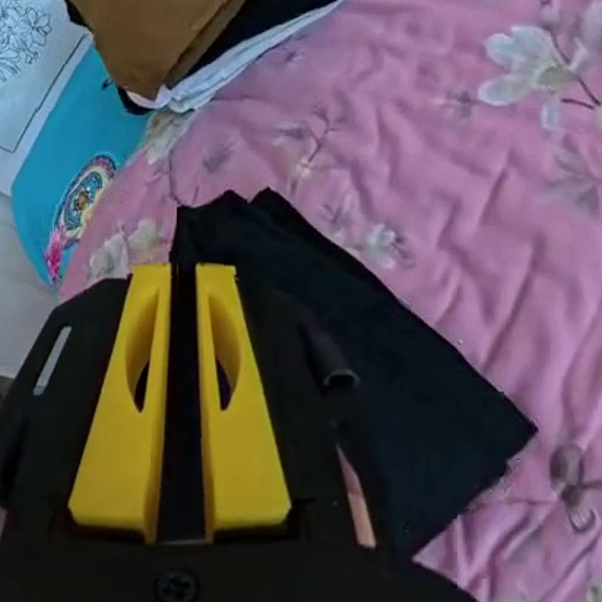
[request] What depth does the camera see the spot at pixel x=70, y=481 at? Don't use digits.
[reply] six centimetres
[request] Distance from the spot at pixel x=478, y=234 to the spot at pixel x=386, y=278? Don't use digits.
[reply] seven centimetres
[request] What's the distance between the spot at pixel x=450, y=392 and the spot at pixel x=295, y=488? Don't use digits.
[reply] twenty centimetres
